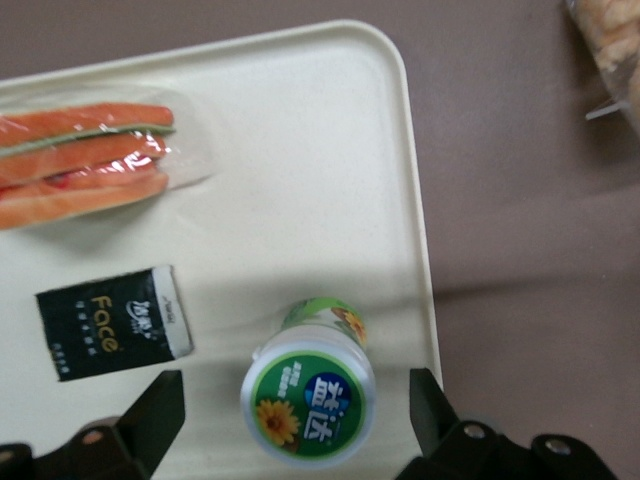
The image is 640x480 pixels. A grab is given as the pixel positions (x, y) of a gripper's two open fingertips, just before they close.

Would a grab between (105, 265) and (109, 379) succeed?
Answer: Yes

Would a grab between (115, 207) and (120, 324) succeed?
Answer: No

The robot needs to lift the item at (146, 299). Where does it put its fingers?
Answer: [[103, 265], [111, 378]]

